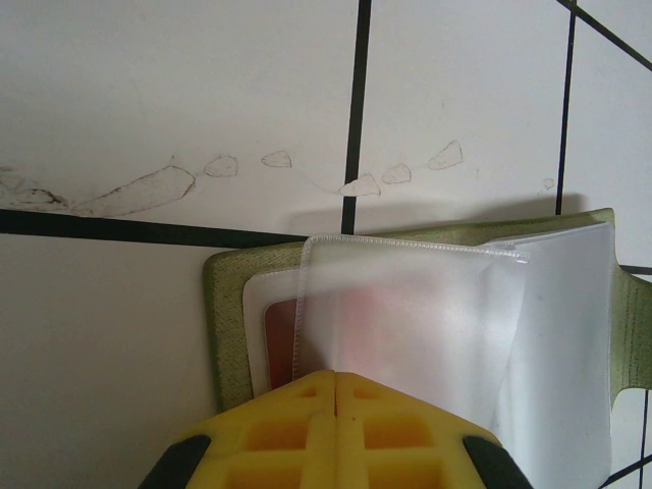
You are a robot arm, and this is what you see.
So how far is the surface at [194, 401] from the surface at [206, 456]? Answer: 2.6 cm
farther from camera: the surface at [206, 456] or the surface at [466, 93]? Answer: the surface at [466, 93]
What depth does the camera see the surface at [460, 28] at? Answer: 12.2 cm
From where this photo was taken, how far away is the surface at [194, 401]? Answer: 8.3 cm
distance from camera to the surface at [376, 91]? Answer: 10.5 cm
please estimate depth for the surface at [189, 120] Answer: 8.0 cm
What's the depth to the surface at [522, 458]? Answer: 13.5 cm
